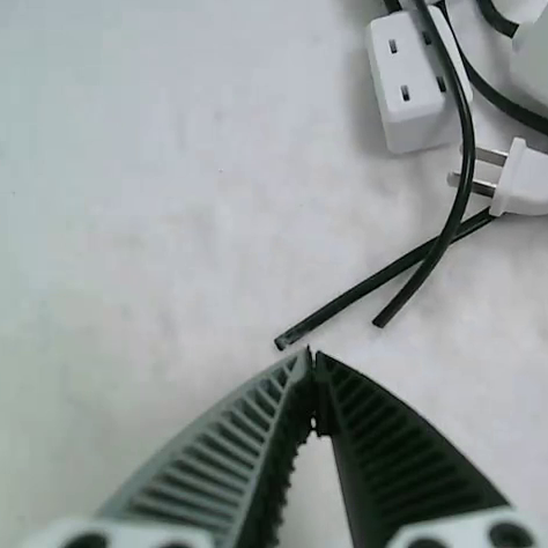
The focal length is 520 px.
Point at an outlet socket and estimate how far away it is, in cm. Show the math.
Position in the image: (412, 65)
Endpoints: (376, 88), (444, 73)
Apparent span = √((444 - 376)² + (88 - 73)²) = 70 px
True span ≈ 2.0 cm
Distance = focal length · true span / apparent span = 520 · 2.0 / 70 = 14.9 cm
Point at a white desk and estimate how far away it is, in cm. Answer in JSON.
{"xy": [148, 168], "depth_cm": 17.8}
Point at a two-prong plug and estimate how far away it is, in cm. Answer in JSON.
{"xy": [535, 184], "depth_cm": 14.1}
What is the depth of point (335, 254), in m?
0.157
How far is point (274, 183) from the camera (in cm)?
16.8
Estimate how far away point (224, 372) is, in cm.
15.3
